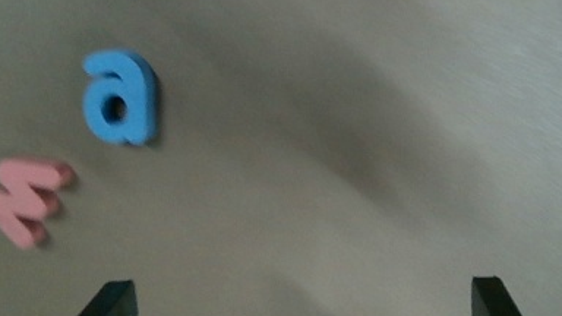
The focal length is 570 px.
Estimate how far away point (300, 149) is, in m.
0.207
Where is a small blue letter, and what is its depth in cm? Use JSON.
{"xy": [120, 103], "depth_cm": 21.1}
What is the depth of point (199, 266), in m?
0.218
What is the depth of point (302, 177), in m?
0.209
